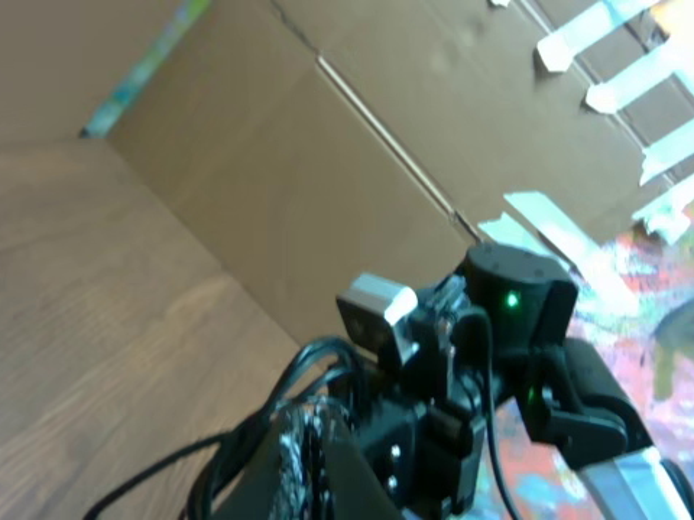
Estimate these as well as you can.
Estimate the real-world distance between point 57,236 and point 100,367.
Approximately 0.232 m.
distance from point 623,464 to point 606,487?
Approximately 0.026 m.
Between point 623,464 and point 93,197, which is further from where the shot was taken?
Point 93,197.
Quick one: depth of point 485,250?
Approximately 0.330 m.
